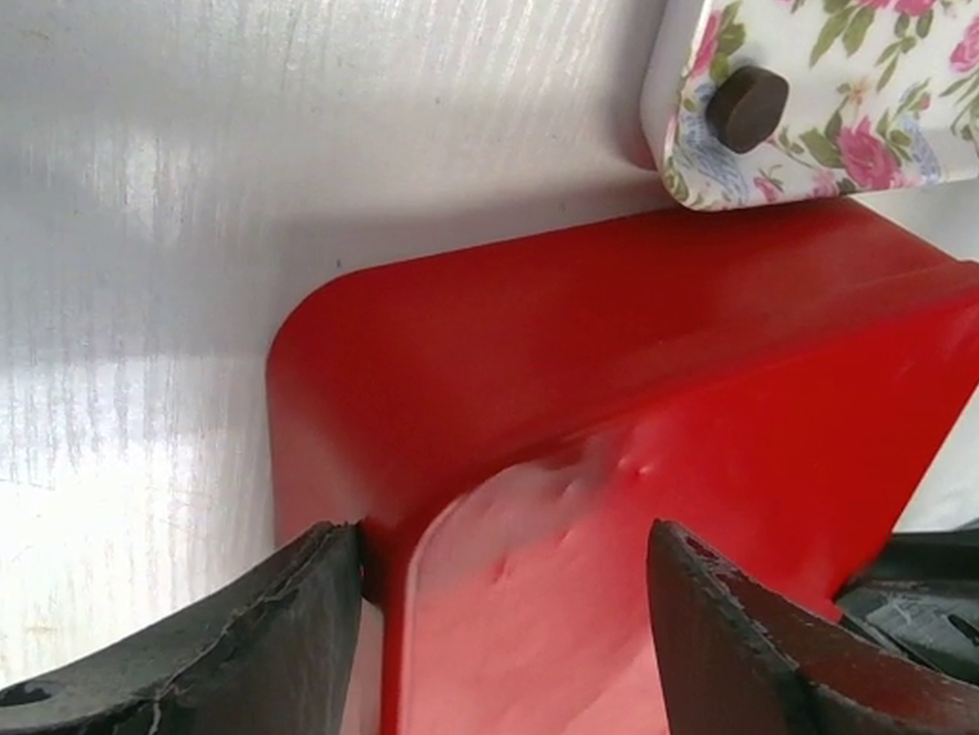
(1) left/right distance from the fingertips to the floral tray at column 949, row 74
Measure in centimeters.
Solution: Right by 12.9 cm.
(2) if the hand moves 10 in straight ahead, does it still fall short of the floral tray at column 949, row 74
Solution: No.
